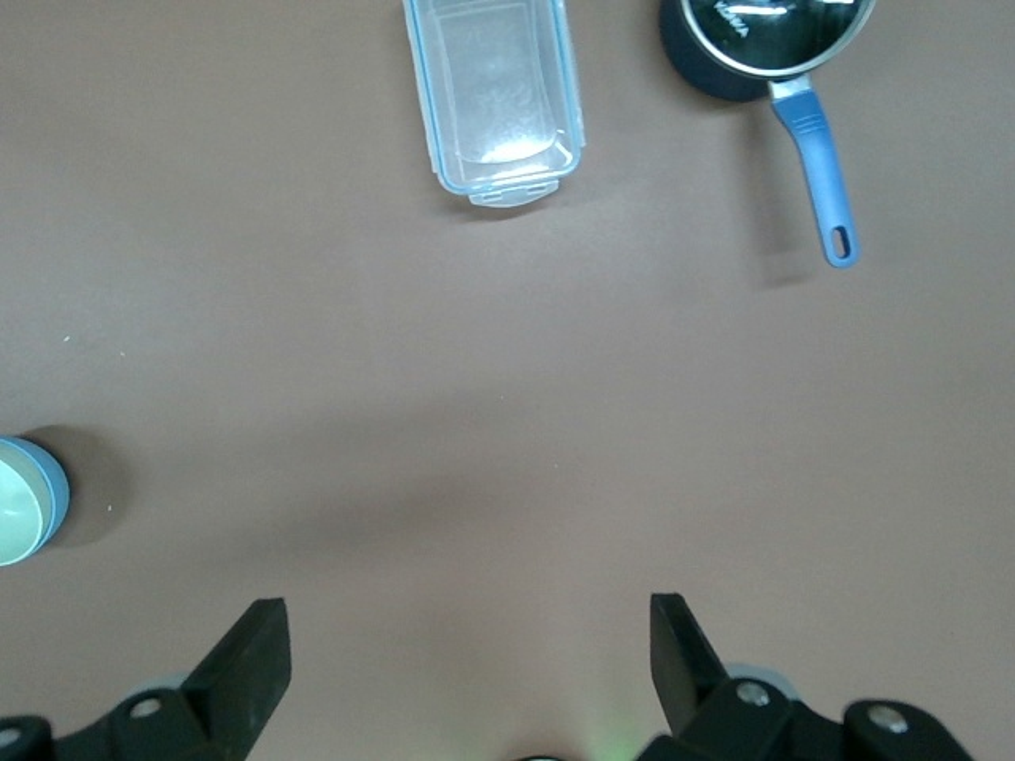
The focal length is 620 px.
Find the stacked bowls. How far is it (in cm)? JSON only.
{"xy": [24, 500], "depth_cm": 59.0}
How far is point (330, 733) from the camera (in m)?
0.703
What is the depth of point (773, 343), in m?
0.642
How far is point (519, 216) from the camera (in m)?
0.623
